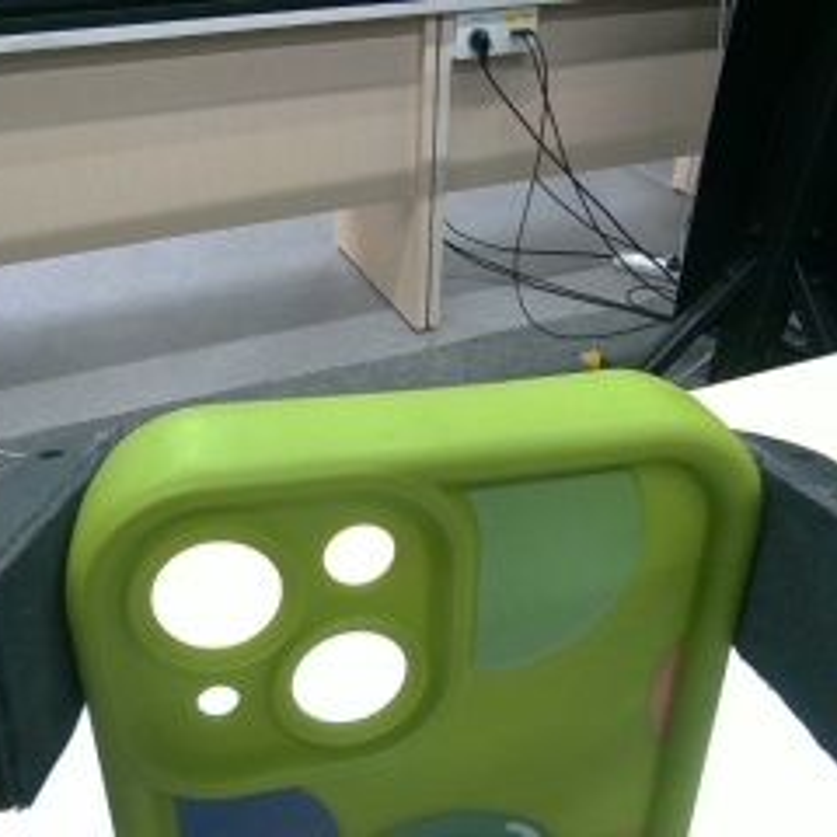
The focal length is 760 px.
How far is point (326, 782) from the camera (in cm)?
9.3
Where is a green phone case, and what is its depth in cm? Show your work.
Location: (406, 591)
Edges: (71, 605), (737, 605)
Apparent size = 737 − 71 = 666 px
Actual size ≈ 7.8 cm
Depth = focal length × actual size ÷ apparent size = 760 × 7.8 ÷ 666 = 8.9 cm
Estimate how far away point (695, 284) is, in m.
1.39
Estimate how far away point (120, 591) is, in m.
0.08
